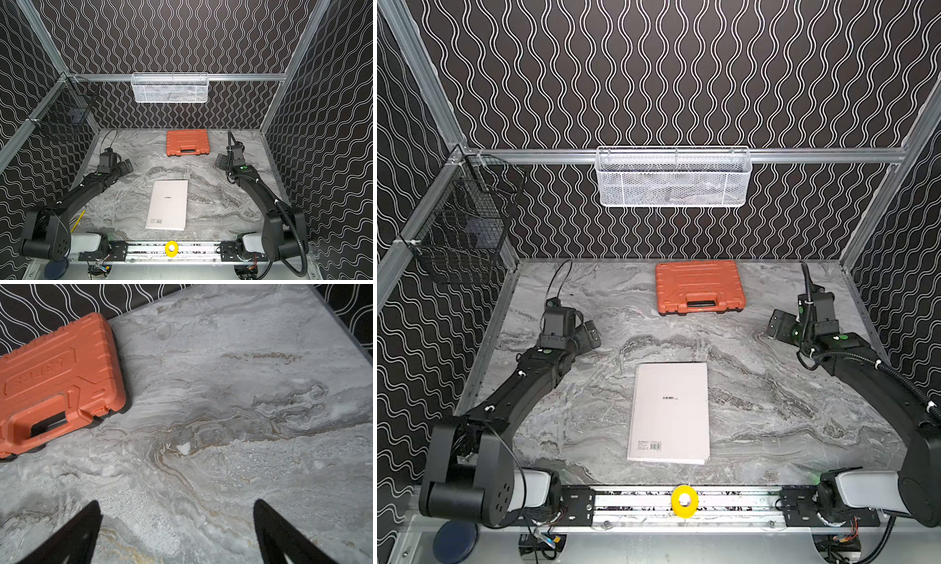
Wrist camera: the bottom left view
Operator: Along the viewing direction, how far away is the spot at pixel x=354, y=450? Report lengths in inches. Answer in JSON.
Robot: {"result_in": 8.6}
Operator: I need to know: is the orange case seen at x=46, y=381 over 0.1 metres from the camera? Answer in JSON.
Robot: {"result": true}
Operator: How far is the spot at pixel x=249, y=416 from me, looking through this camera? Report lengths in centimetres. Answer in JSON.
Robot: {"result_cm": 24.7}
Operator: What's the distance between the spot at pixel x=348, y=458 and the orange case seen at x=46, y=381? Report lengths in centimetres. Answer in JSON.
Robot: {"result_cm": 46.1}
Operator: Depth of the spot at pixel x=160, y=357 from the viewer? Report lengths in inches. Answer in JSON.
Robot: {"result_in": 11.9}
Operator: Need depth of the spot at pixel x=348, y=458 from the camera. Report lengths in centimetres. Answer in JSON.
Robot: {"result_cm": 21.5}
